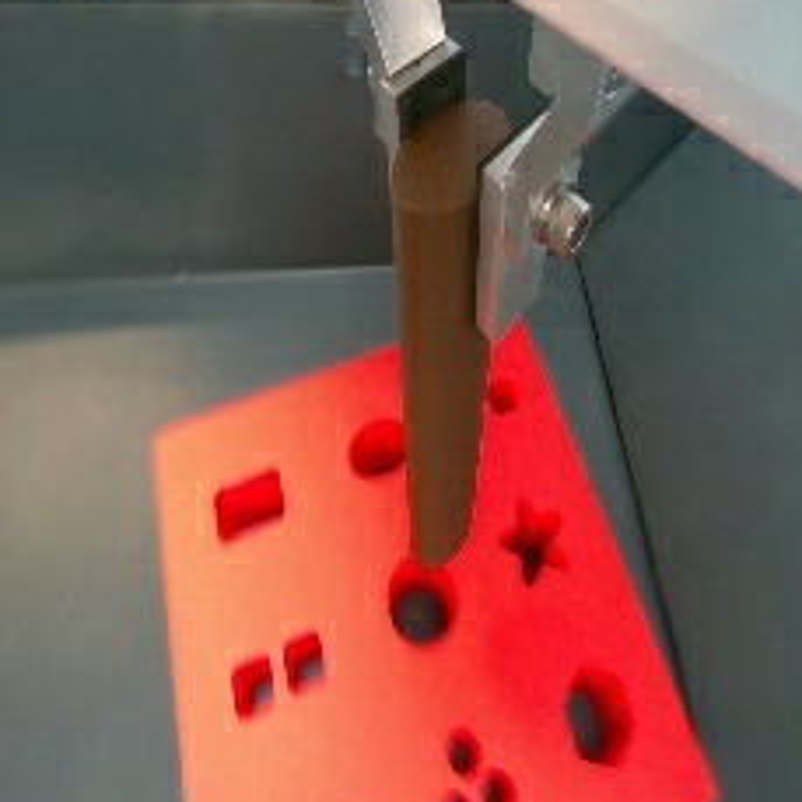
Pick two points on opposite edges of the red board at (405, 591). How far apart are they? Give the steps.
True size ≈ 23.5 cm
Opposite edges: (170, 614), (624, 570)
Size in the image = sqrt((624 - 170)^2 + (614 - 570)^2) = 456 px
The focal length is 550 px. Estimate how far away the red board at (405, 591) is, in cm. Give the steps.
Distance from the camera = focal length * true size / size in the image = 550 * 23.5 / 456 = 28.3 cm
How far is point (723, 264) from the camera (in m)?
0.36
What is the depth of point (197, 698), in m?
0.26
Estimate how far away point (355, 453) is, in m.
0.32
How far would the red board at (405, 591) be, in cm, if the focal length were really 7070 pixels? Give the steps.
Distance from the camera = focal length * true size / size in the image = 7070 * 23.5 / 456 = 364.4 cm
